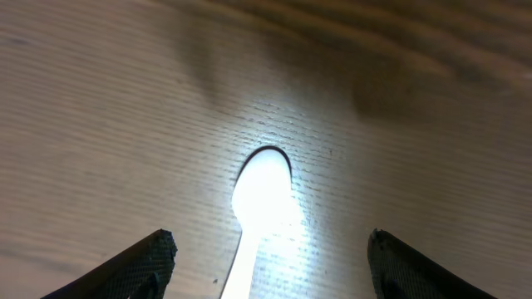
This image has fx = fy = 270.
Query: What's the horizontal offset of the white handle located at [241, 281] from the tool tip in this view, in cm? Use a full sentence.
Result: Centering the tool tip on the white handle located at [241, 281] calls for a sideways translation of 1.8 cm to the left.
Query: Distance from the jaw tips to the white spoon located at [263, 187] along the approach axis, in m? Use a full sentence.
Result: Counting only the direction the gripper points, the white spoon located at [263, 187] is ahead of the jaw tips by 0.065 m.
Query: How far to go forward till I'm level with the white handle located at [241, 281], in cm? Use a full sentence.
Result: Looking down the gripper's axis, the fingertips are behind the white handle located at [241, 281] by 6.1 cm.
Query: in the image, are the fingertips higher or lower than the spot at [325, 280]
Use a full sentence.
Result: In the image, the fingertips appear higher than the spot at [325, 280].
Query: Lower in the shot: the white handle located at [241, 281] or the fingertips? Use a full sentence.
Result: In the shot, the white handle located at [241, 281] appears lower than the fingertips.
